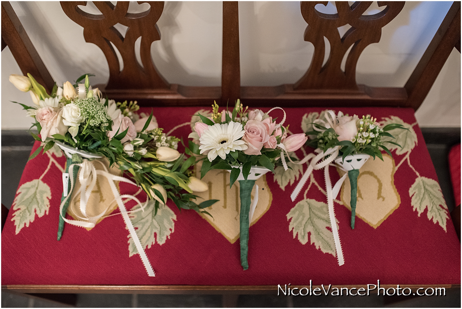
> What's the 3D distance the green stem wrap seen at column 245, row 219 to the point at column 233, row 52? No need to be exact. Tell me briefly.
Around 31 cm.
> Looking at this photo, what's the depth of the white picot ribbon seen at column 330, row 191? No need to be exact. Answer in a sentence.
Its depth is about 71 cm.
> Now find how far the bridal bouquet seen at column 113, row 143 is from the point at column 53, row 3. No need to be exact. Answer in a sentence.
I'd say 31 cm.
